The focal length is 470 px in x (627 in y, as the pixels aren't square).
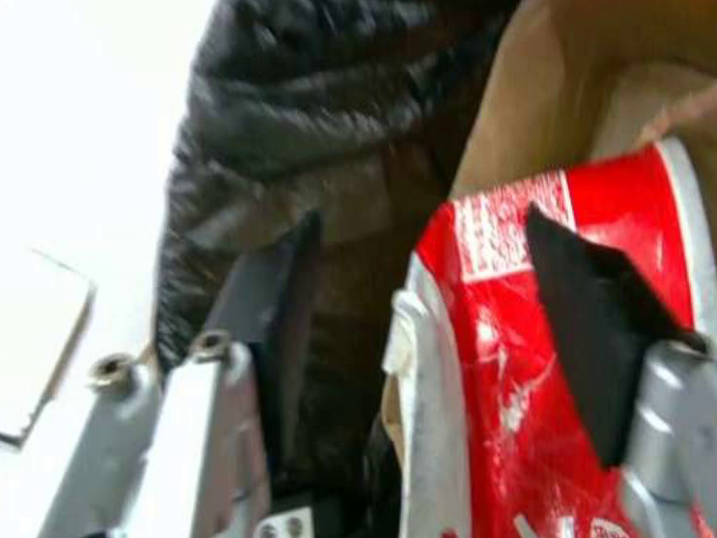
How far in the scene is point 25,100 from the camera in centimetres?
60.4

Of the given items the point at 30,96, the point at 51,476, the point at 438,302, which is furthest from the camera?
the point at 30,96

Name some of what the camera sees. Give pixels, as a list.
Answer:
- red packet (544, 365)

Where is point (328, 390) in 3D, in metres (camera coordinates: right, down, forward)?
(-0.012, 0.038, 0.200)

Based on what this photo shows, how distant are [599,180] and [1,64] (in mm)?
688

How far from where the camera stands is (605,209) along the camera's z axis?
5.65 inches

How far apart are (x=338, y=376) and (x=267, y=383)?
0.384ft

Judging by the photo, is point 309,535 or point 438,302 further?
point 309,535

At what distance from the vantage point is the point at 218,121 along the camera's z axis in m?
0.148

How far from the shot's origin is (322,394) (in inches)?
7.84

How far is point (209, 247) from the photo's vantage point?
164 mm

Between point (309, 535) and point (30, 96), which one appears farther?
point (30, 96)

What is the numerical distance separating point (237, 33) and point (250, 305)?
0.079 meters

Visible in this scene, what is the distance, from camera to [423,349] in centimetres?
14.3

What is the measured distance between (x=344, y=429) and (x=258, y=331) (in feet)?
0.425

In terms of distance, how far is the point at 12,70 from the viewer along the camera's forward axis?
1.943 ft

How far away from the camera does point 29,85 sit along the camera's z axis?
60.5cm

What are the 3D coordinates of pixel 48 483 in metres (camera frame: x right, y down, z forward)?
(-0.042, 0.022, 0.067)
